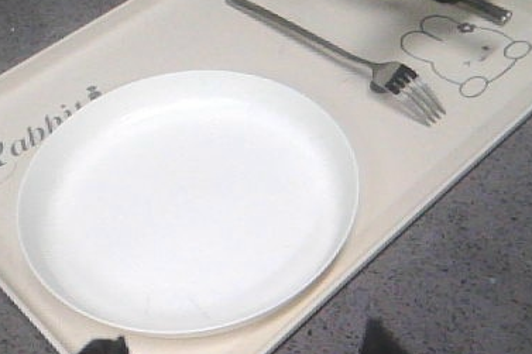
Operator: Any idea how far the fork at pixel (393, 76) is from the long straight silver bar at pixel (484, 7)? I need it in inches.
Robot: 3.6 inches
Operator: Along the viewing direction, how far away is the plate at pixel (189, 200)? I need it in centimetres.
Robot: 38.7 centimetres
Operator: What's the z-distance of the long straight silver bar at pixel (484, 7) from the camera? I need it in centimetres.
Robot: 46.2 centimetres
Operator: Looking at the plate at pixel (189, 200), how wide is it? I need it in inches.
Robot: 7.1 inches
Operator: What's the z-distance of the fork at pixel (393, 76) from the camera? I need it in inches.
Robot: 16.9 inches
